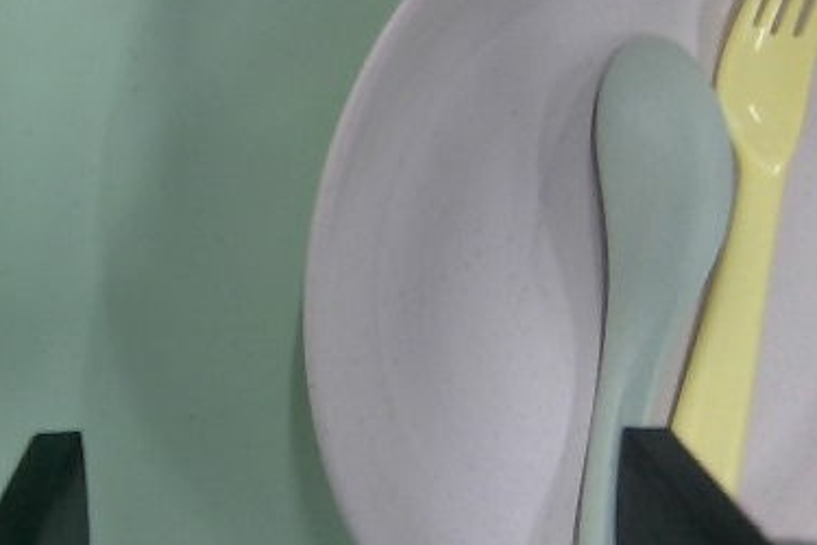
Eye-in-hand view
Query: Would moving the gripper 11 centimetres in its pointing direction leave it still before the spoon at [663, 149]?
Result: No
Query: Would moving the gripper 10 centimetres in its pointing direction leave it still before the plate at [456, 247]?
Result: No
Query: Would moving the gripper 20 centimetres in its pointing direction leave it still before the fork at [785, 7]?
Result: No
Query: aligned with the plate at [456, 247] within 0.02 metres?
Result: No
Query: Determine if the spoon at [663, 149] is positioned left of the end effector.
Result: No
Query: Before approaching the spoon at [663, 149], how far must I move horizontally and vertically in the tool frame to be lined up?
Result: Right: 7.1 centimetres, up: 4.2 centimetres
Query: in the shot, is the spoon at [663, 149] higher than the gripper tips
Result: Yes
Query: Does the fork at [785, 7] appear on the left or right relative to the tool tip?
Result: Right
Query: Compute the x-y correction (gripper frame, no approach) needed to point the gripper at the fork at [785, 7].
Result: Right: 10.6 centimetres, up: 7.2 centimetres
